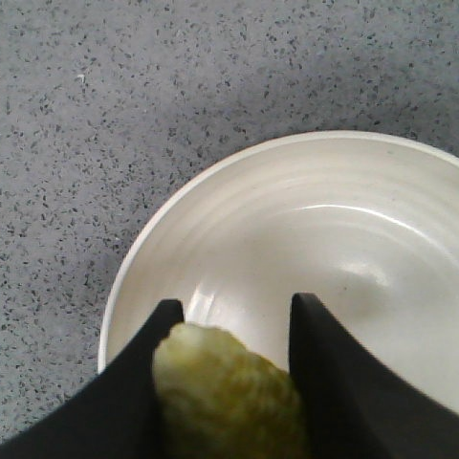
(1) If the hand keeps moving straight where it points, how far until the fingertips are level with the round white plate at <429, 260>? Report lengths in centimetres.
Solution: 8.6 cm
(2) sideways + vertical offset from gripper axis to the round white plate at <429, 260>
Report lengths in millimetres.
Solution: 88 mm right and 27 mm down
